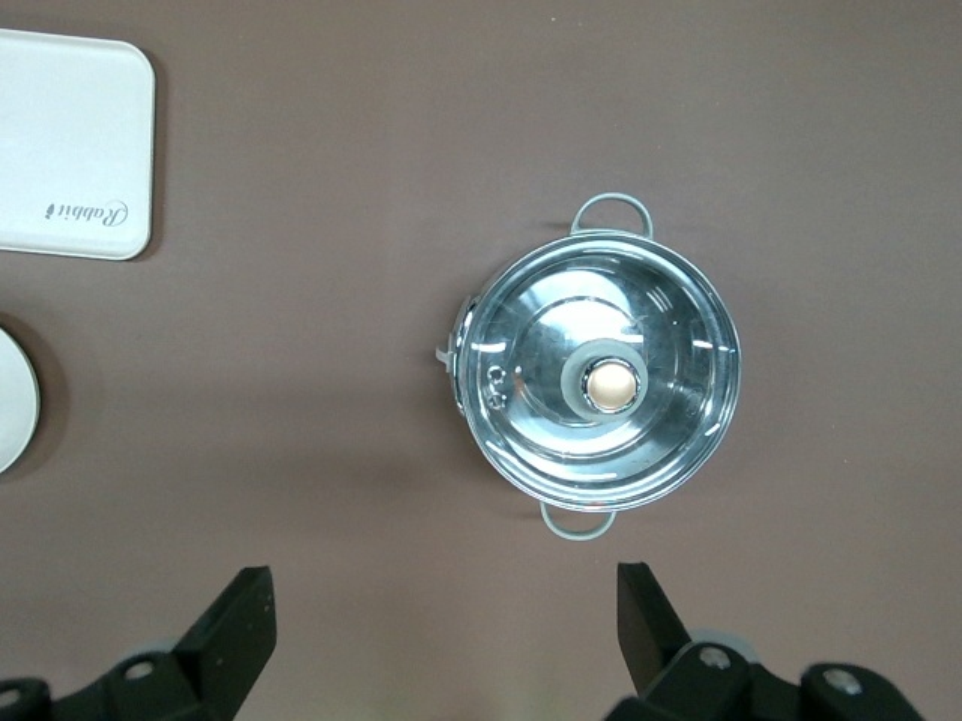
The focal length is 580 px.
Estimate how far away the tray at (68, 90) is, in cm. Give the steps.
True size ≈ 22.1 cm
Edges: (78, 38), (78, 256)
Apparent size = 256 - 38 = 218 px
Distance from the camera = focal length * true size / apparent size = 580 * 22.1 / 218 = 58.8 cm
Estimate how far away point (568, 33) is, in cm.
59.1
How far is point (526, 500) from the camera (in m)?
0.65
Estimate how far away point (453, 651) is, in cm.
66.7
